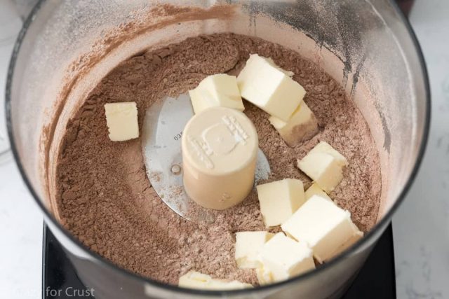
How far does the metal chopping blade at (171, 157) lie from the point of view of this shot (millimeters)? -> 516 mm
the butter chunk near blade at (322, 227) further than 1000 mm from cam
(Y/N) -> N
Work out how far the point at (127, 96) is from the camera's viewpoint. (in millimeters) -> 527 mm
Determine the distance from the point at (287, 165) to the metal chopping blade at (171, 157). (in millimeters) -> 67 mm
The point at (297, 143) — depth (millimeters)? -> 517 mm
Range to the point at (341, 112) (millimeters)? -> 522 mm
